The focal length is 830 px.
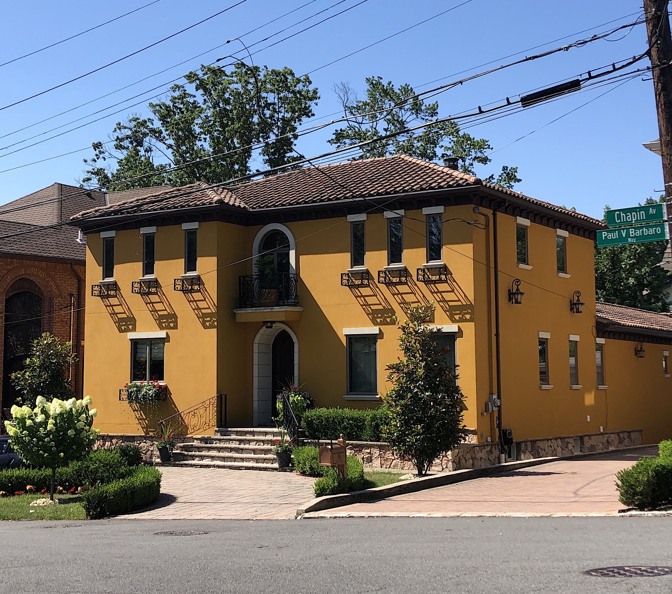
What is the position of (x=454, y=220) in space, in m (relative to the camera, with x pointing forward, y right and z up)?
(22.42, 3.21, 2.08)

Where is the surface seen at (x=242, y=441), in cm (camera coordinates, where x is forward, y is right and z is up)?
(2336, -262, -407)

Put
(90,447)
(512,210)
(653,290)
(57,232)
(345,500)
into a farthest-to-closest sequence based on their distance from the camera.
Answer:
(653,290) → (57,232) → (512,210) → (90,447) → (345,500)

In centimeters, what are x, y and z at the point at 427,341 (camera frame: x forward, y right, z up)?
(1938, 213, -103)

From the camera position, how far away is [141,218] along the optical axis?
85.8 feet

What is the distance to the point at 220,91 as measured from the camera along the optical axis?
41594 millimetres

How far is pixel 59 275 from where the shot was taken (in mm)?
32719

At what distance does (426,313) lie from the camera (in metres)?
20.6

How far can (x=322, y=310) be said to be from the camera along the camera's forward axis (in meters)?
24.3

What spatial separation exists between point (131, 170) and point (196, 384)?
2370 centimetres

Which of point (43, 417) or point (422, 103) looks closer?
point (43, 417)

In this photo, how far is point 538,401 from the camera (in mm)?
24594

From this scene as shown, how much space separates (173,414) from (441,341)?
8578 millimetres

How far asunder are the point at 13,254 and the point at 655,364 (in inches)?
975

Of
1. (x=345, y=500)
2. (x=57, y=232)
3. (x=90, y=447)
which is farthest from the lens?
(x=57, y=232)

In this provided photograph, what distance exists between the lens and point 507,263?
930 inches

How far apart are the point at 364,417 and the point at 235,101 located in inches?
962

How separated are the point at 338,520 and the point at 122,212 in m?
15.7

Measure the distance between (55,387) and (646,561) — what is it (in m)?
23.7

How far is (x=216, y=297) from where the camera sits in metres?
24.7

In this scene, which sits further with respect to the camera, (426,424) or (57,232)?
(57,232)

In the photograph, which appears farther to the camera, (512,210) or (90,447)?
(512,210)

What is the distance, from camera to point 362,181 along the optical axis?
2469cm
